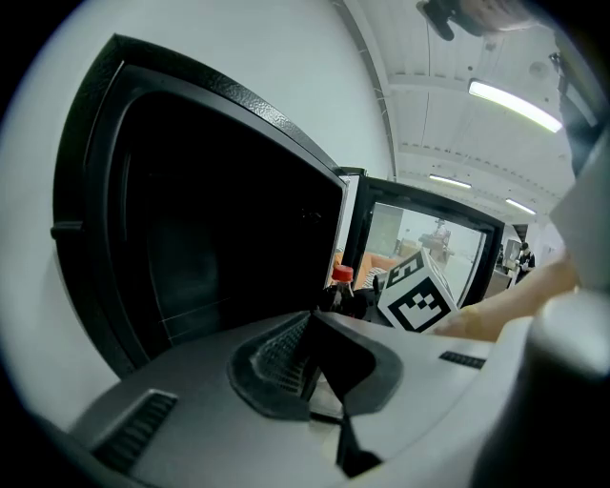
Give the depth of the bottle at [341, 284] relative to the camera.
Roughly 8.0 inches.
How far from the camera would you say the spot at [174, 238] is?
It's roughly 11.1 inches from the lens.
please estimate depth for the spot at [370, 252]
Approximately 12.3 inches.
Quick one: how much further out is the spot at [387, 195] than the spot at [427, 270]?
5.8 inches more distance.
